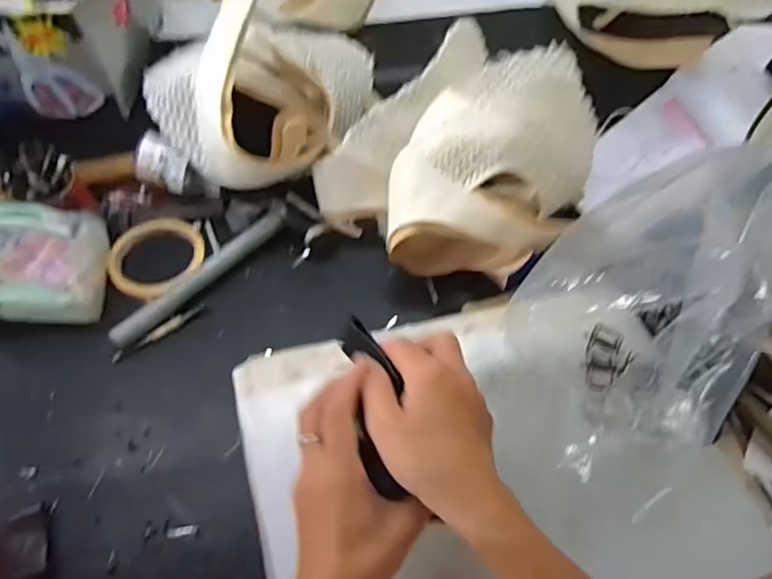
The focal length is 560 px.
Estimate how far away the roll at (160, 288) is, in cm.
58.1
